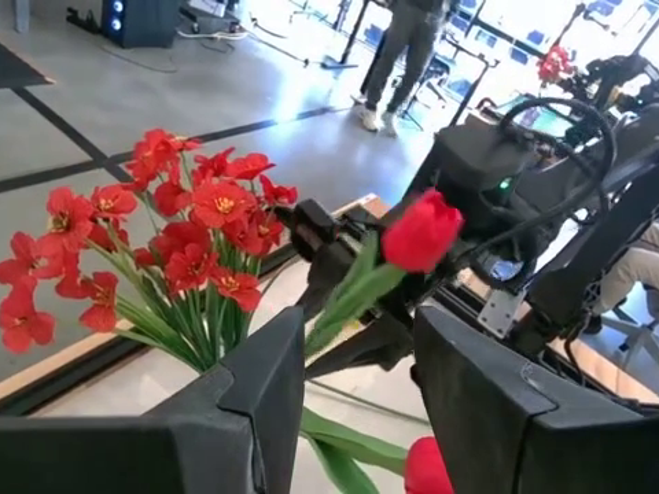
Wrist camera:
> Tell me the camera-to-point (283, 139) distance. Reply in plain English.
Seen from the camera, point (283, 139) lies at a depth of 2.94m.
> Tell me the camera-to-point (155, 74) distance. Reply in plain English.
Seen from the camera, point (155, 74) lies at a depth of 2.90m.
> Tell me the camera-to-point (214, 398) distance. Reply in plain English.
Seen from the camera, point (214, 398) lies at a depth of 0.06m.
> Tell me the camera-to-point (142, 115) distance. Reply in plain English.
Seen from the camera, point (142, 115) lies at a depth of 2.45m.
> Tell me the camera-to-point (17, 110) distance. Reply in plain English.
Seen from the camera, point (17, 110) lies at a depth of 2.04m.
